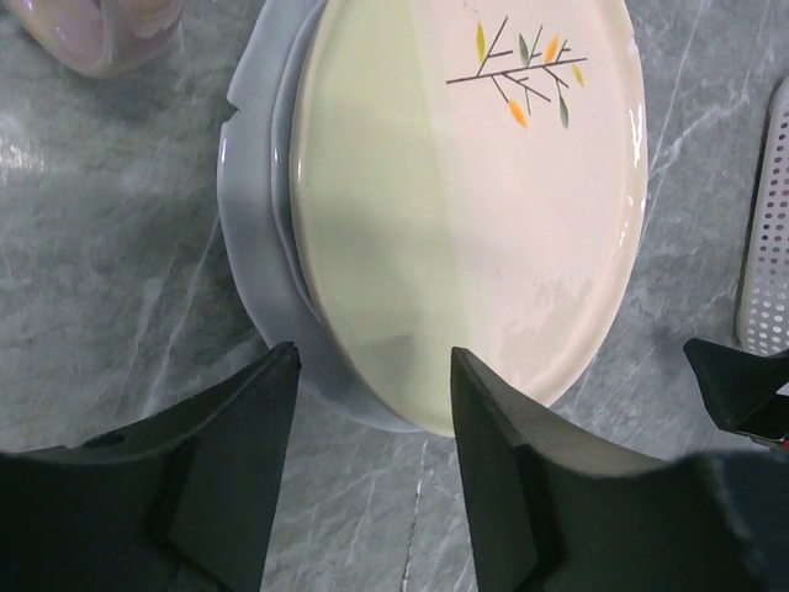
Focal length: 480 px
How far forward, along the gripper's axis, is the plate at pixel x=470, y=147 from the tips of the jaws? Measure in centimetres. 8.1 cm
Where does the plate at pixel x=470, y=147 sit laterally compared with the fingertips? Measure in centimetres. 3.4 cm to the right
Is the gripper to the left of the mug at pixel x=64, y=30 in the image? no
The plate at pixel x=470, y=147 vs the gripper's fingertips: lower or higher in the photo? higher
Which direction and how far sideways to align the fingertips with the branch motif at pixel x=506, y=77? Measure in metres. 0.049 m to the right
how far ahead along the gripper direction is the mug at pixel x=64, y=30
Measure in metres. 0.055 m
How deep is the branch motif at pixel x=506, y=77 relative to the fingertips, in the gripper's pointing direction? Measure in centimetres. 10.8 cm
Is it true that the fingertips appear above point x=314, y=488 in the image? yes
